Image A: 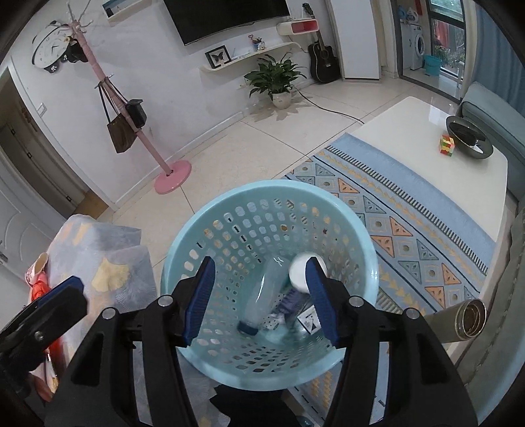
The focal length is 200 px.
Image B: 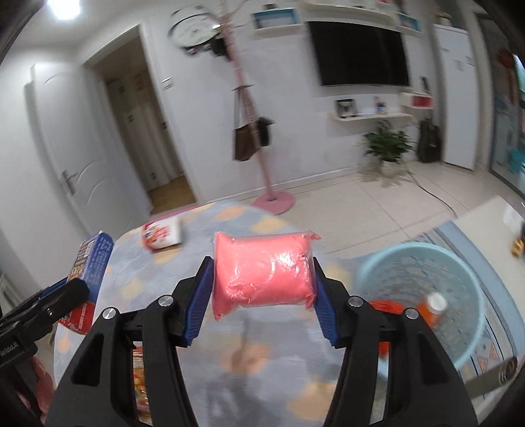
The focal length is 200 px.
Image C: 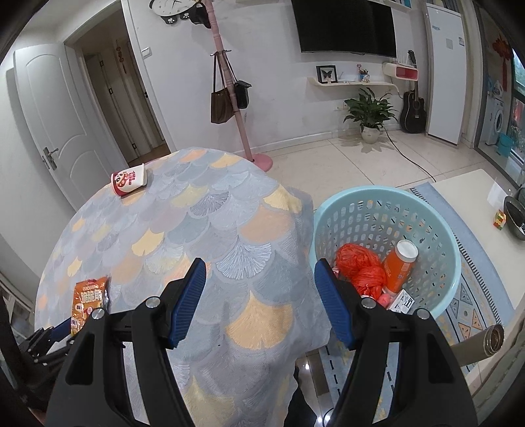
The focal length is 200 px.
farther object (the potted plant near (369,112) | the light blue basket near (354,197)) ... The potted plant.
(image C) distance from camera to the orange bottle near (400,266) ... 32 cm.
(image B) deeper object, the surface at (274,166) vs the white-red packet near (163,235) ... The surface at (274,166).
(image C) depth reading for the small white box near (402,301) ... 28 cm.
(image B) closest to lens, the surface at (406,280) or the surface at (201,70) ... The surface at (406,280).
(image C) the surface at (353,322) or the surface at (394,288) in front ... The surface at (353,322).
